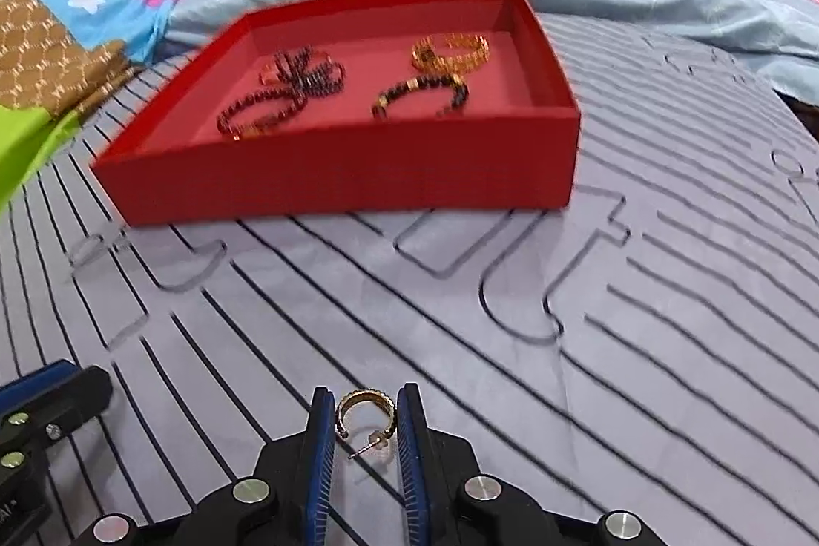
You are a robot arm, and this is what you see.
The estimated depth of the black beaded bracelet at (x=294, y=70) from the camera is thirty centimetres.
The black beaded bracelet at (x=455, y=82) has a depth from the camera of twenty-seven centimetres.
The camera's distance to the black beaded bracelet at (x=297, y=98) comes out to thirty centimetres.
